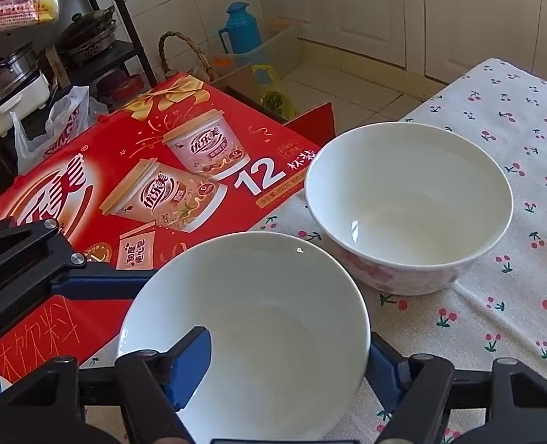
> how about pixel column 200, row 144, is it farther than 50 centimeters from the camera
no
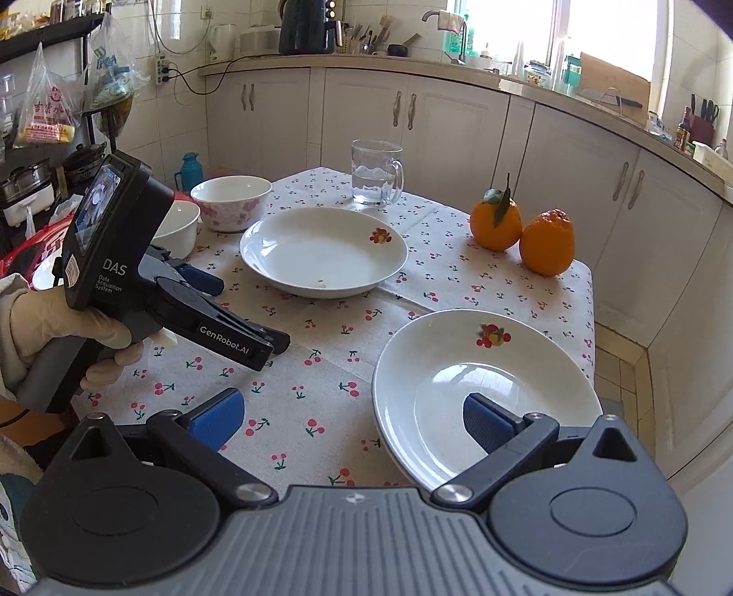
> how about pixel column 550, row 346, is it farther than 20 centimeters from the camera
yes
